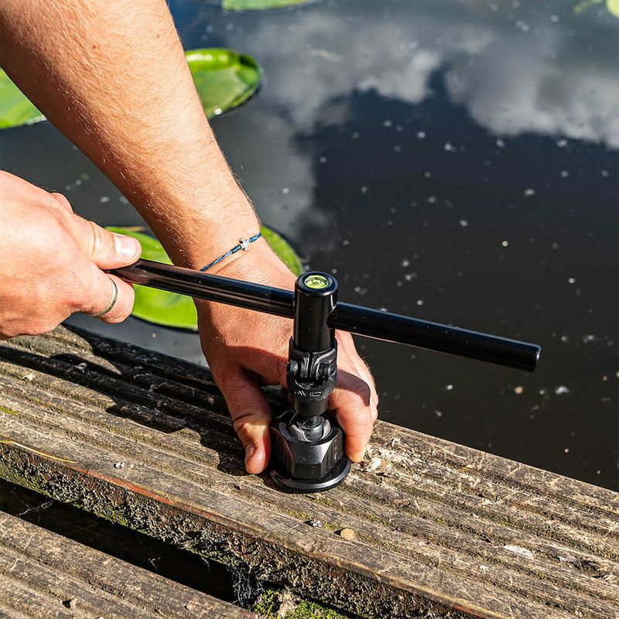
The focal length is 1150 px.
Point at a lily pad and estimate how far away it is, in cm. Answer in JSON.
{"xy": [182, 303], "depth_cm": 121.3}
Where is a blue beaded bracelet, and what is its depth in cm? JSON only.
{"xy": [234, 250], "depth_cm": 87.9}
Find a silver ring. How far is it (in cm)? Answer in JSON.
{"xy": [111, 301], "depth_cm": 79.4}
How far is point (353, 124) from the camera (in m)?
1.48
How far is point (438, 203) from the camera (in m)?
1.34
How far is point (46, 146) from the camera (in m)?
1.44
